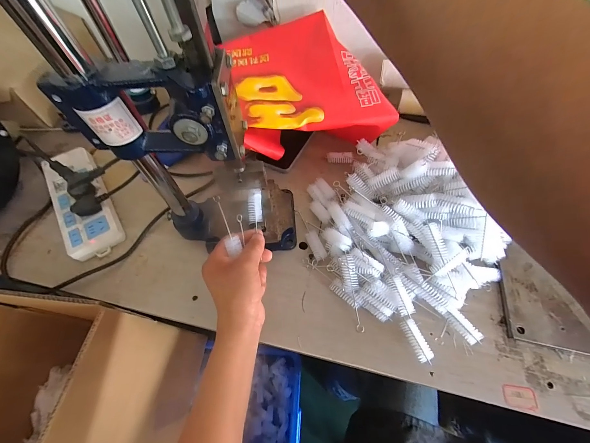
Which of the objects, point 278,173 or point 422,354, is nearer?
point 422,354

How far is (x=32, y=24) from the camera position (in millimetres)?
178

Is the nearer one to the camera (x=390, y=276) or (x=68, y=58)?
(x=68, y=58)

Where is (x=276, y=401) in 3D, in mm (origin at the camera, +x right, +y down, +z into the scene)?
(-61, 602, 862)

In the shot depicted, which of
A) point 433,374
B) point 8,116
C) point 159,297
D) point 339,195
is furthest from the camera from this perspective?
point 8,116

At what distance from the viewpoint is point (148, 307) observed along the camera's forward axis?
1.271 feet

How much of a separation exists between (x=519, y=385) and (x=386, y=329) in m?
0.170

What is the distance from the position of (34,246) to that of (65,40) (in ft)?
1.342

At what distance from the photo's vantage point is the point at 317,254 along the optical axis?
1.338 ft

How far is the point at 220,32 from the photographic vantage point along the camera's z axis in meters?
0.565

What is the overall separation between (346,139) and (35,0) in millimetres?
446

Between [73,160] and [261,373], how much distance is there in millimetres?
818

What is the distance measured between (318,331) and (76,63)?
386 millimetres

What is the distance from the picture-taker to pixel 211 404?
269 mm

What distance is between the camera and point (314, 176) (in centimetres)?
49.5

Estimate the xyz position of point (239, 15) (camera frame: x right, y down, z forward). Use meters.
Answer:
(-0.116, -0.435, 0.542)

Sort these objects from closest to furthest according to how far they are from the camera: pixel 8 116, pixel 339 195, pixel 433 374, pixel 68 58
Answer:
pixel 68 58, pixel 433 374, pixel 339 195, pixel 8 116

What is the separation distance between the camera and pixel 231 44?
1.722 feet

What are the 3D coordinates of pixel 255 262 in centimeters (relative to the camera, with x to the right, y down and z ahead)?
(-4.9, 5.0, 31.4)

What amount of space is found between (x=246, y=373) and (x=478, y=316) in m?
0.333

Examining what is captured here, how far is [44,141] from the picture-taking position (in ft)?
1.900

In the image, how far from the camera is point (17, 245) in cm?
43.7
